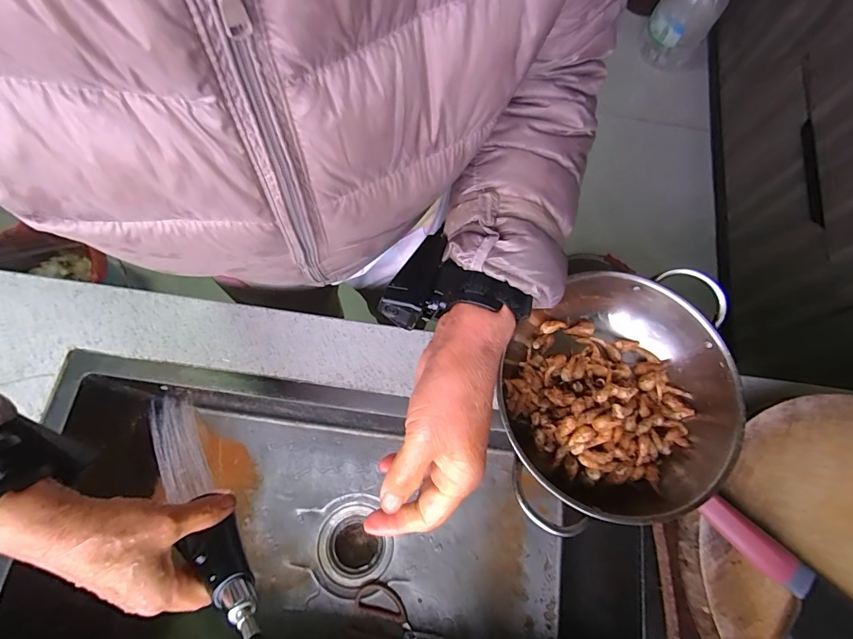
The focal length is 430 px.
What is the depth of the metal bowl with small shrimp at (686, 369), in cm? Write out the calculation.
Edges: (617, 270), (617, 524)
Physical size ≈ 26.9 cm
Size in the image = 524 - 270 = 254 px
Distance = focal length × physical size / size in the image = 430 × 26.9 / 254 = 45.5 cm
